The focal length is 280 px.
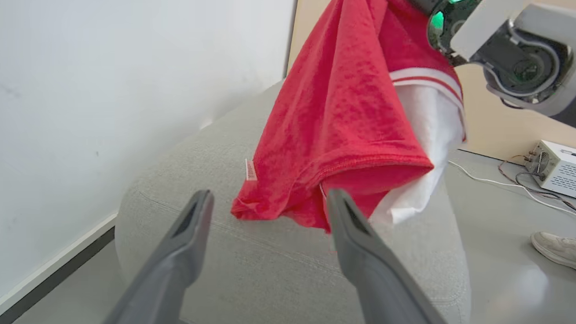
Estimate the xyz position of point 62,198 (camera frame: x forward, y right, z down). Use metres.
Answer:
(0.554, -0.479, 0.077)

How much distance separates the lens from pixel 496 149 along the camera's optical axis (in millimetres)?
1477

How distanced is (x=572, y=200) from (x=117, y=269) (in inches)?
70.19

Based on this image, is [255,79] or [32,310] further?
[255,79]

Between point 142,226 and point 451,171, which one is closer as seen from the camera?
point 142,226

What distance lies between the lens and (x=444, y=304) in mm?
354

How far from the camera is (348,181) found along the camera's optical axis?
9.06 inches

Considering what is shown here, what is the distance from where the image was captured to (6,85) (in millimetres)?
409

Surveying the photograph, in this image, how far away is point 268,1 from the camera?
1258mm

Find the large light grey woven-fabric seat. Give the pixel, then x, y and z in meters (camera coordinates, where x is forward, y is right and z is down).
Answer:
[268, 284], at (0.385, -0.027, 0.170)

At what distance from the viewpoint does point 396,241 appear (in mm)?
405

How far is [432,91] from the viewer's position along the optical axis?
9.45 inches

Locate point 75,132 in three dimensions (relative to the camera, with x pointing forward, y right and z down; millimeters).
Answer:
(548, -440, -62)

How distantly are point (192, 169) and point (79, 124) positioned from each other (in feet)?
0.942

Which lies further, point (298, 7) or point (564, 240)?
point (298, 7)

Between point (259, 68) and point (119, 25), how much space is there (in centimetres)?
83.1

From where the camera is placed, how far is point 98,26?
1.776 feet

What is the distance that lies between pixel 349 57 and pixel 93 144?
1.994 feet
